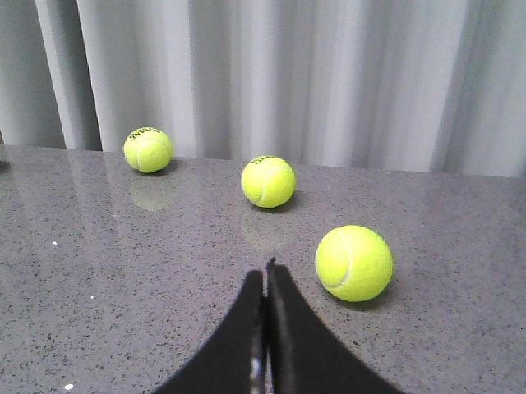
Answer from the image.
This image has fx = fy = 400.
[request] Please tell me the depth of the ball at (x=353, y=254) as seen from the camera.
[reply] around 338 mm
[request] How far should the jaws open to grab the ball at (x=353, y=254)?
[reply] around 65 mm
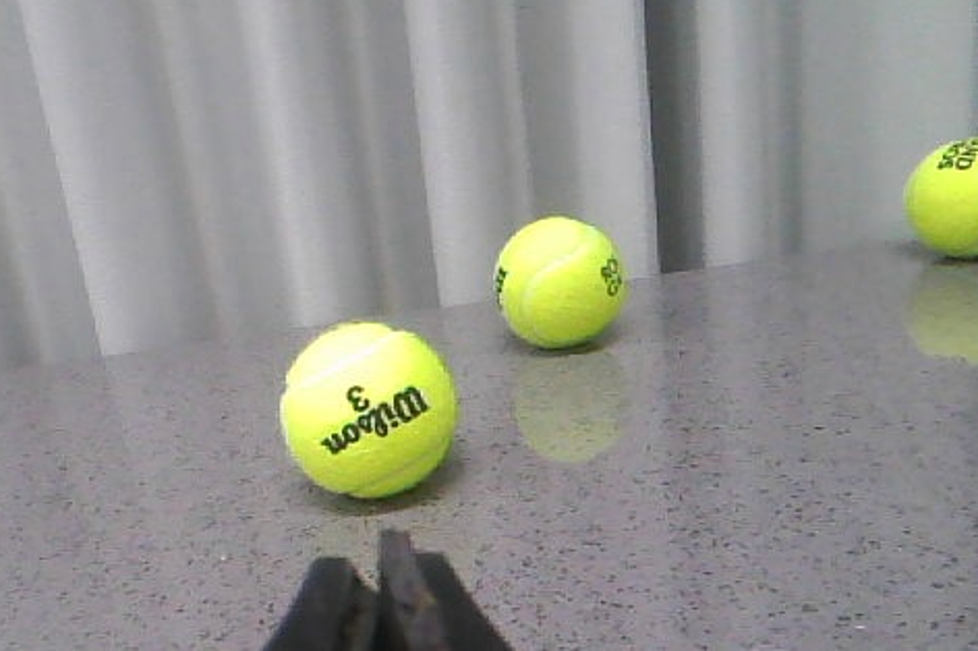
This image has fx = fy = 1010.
[request] Please tell me the depth of the ball at (x=367, y=407) as seen from the camera.
[reply] around 366 mm
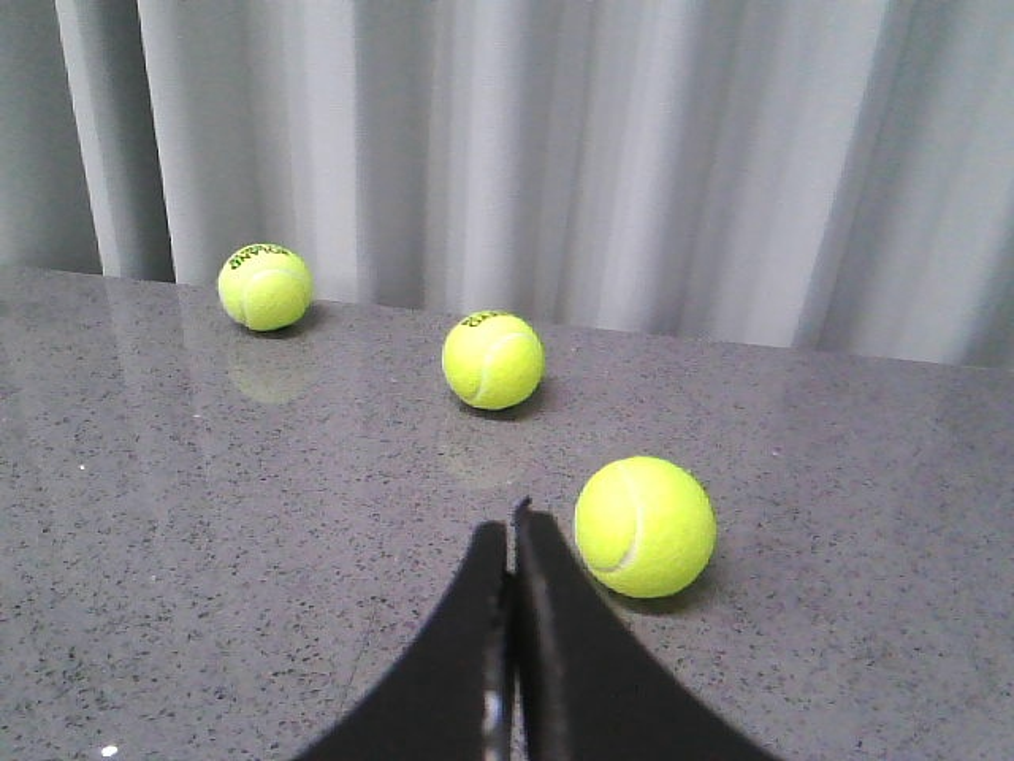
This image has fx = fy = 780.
[request] Please tell me the depth of the ball at (x=645, y=530) as seen from the camera.
[reply] around 352 mm
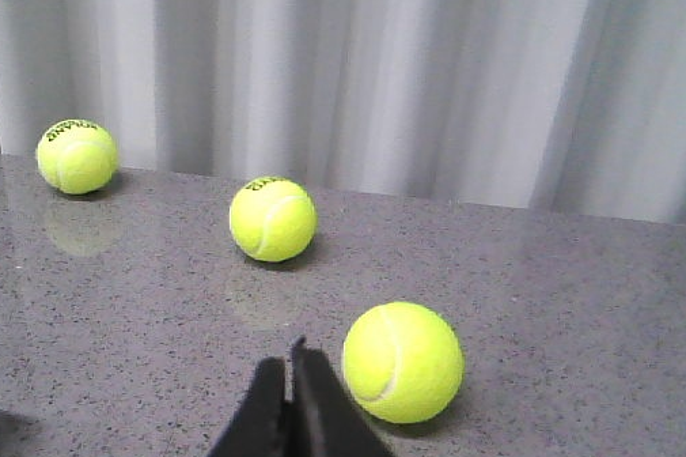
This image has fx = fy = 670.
[request] Please tell me the depth of the ball at (x=401, y=351) as seen from the camera.
[reply] around 354 mm
